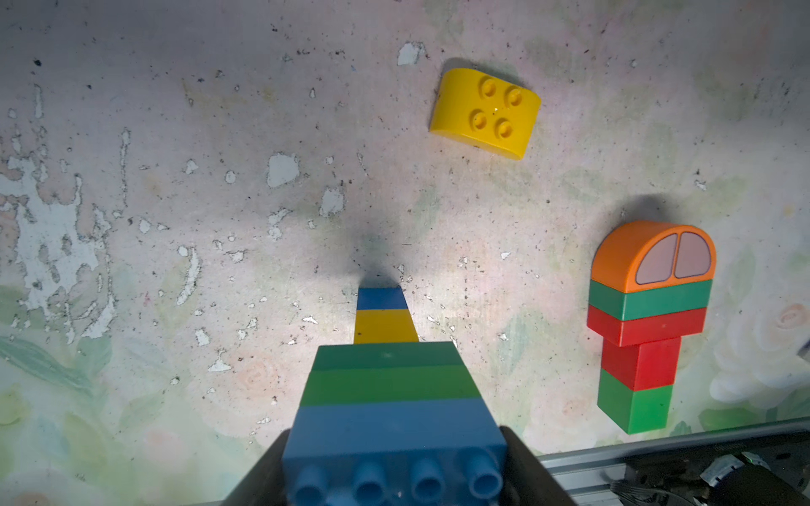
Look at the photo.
Relative to my fingers, the green brick near column 681, row 297 is on my right.
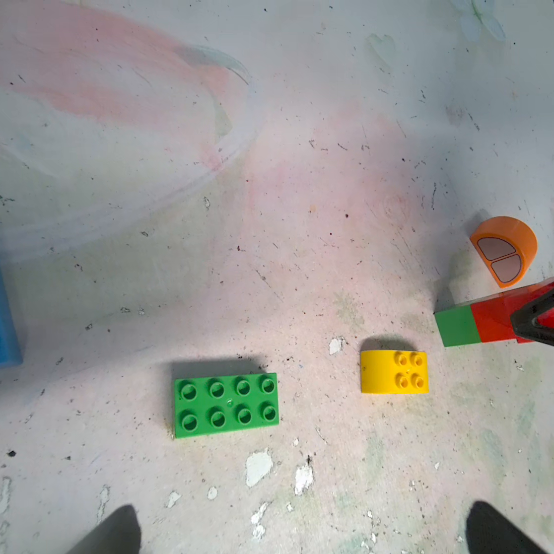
Relative to my fingers, the green brick near column 219, row 404 is on my left.
